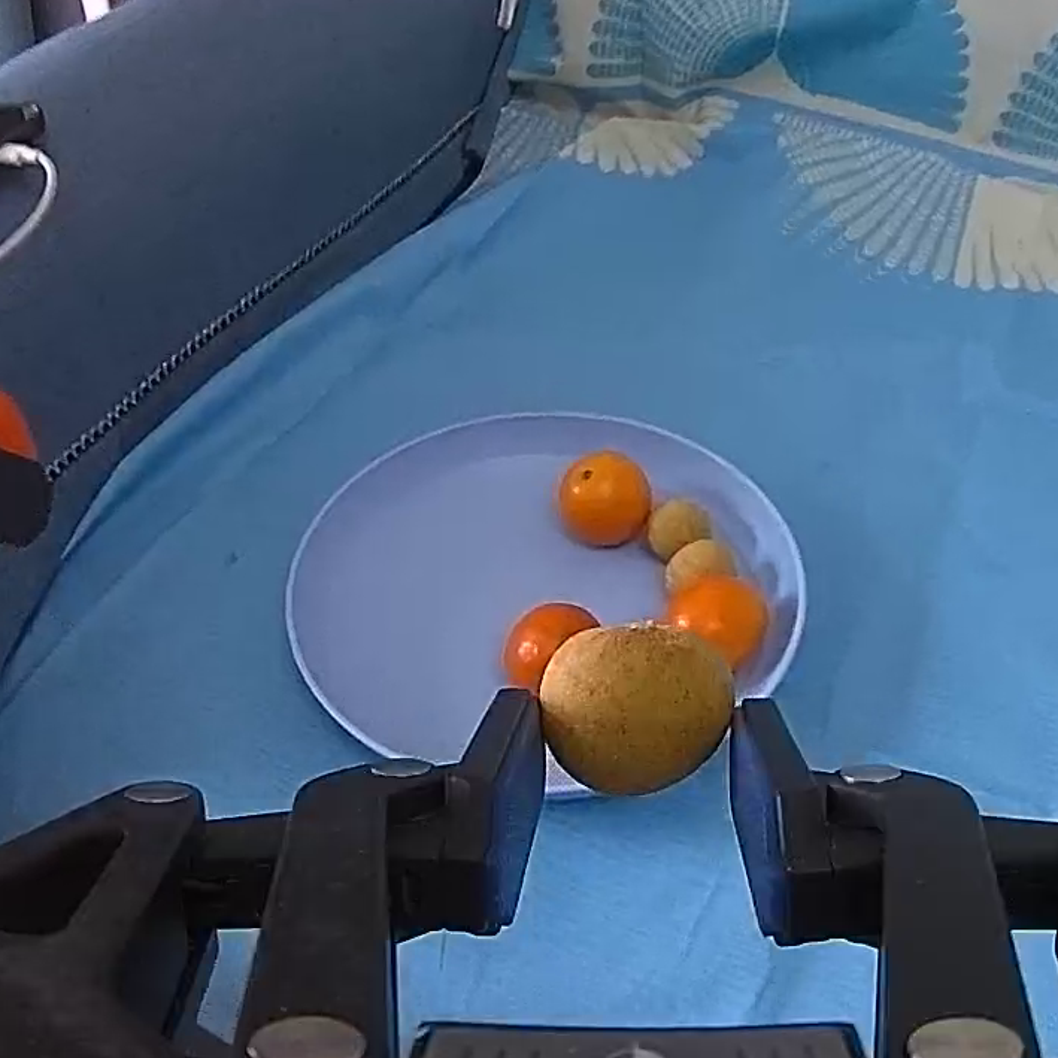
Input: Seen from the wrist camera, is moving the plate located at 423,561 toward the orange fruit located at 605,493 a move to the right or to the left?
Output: right
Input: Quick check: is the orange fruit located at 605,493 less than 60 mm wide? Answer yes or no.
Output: yes
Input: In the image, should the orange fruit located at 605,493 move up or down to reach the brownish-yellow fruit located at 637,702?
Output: down
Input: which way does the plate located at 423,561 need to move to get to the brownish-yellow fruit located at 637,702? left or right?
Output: right
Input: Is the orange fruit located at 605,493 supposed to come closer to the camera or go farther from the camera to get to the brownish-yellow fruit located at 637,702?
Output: closer
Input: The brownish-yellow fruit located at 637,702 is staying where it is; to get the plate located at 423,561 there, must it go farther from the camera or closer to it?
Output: closer
